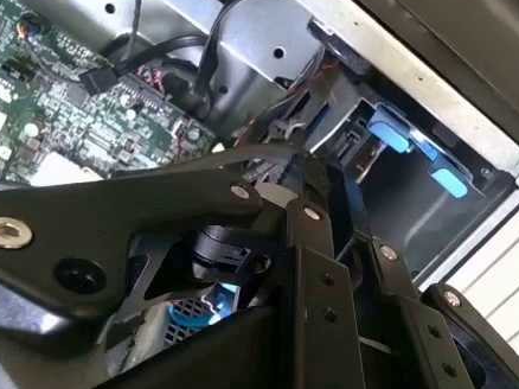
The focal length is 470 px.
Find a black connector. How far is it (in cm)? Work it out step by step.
Pixel: (101, 80)
Edges: (82, 86), (116, 74)
Span in pixels = sqrt((116 - 82)**2 + (86 - 74)**2) = 36 px
Physical span ~ 2.0 cm
Depth = focal length * physical span / span in pixels = 470 * 2.0 / 36 = 26.1 cm
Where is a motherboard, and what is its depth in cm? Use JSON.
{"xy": [12, 116], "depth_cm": 29.6}
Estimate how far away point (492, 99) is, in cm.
16.0
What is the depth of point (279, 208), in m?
0.118
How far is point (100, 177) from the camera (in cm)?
31.9
